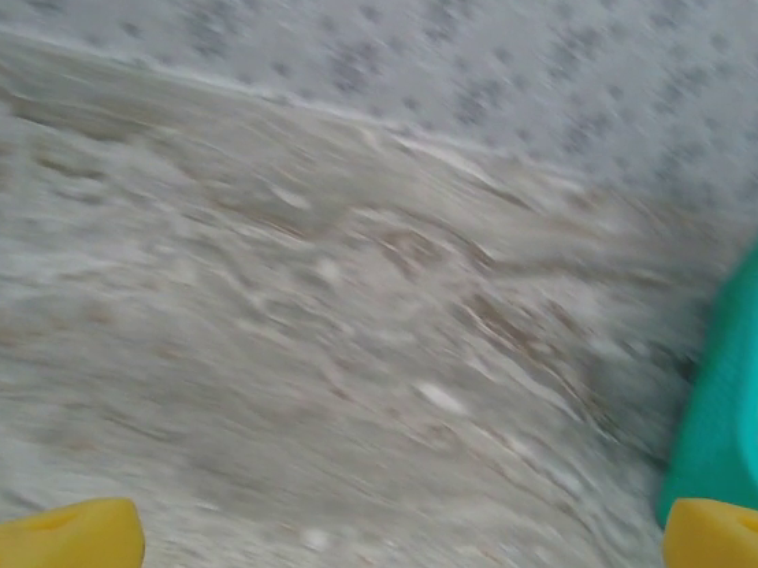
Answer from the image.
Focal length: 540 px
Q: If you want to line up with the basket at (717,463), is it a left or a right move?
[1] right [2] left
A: 1
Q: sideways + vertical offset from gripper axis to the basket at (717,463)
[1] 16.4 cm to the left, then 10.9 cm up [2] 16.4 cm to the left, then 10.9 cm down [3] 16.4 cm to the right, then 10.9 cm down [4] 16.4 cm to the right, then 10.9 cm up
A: 3
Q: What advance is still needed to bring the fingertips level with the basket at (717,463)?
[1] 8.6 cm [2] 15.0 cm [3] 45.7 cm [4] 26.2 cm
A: 2
